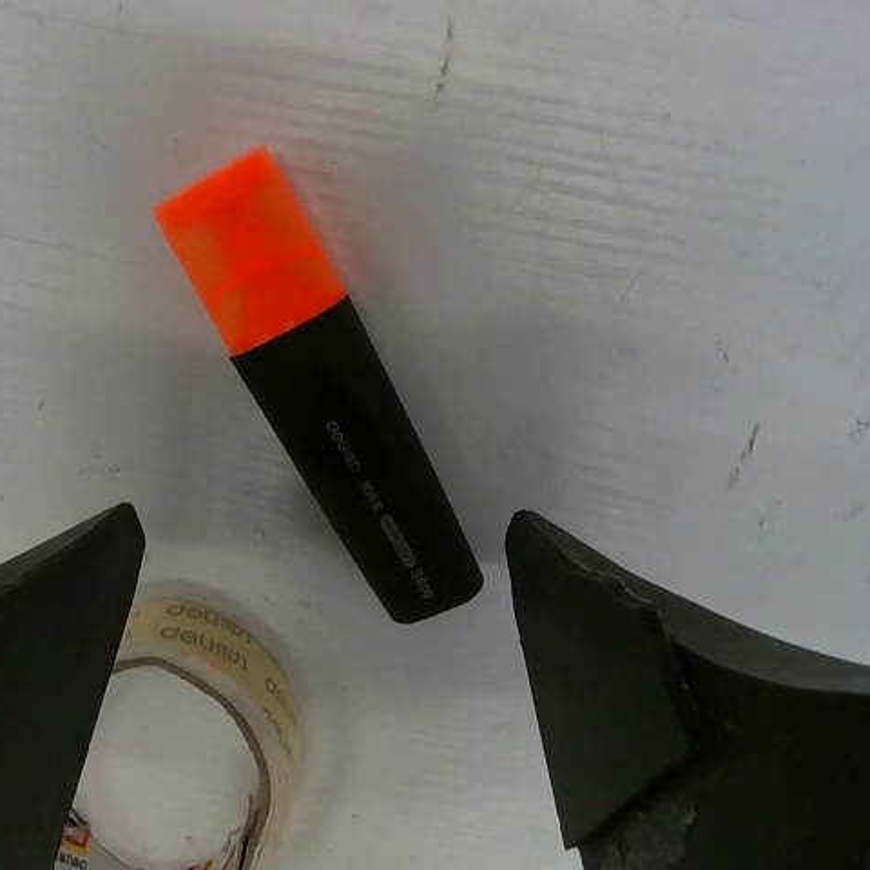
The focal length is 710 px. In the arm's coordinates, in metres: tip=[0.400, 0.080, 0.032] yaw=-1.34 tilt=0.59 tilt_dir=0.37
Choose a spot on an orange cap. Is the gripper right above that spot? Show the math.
Orange cap: at (245, 243)
Going straight down, the gripper lands at: (325, 514)
Gap right in the image ~ -0.014 m
Gap up in the image ~ 0.057 m
Image right, in the arm's axes = (cos(yaw), sin(yaw)) = (cos(-1.34), sin(-1.34)) = (0.229, -0.973)
Image up, in the arm's axes = (-sin(yaw), cos(yaw)) = (0.973, 0.229)
Move = gap right * image right + gap up * image up = -0.014 * (0.229, -0.973) + 0.057 * (0.973, 0.229) = (0.052, 0.027) m
Target = tip + move = (0.400, 0.080) + (0.052, 0.027) = (0.452, 0.107) m
Length of the move = sqrt(0.052**2 + 0.027**2) = 0.059 m
Lined up (within 0.02 m)? 0.059 >= 0.02, so no
